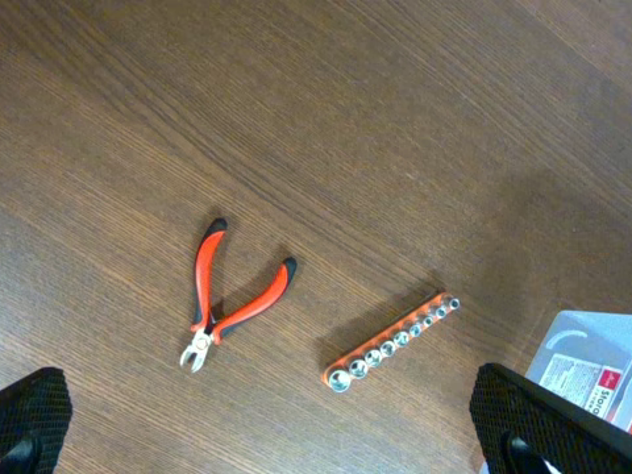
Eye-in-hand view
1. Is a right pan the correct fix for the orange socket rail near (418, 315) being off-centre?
yes
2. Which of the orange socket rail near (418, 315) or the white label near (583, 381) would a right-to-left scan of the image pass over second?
the orange socket rail
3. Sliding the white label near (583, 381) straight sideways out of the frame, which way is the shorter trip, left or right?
right
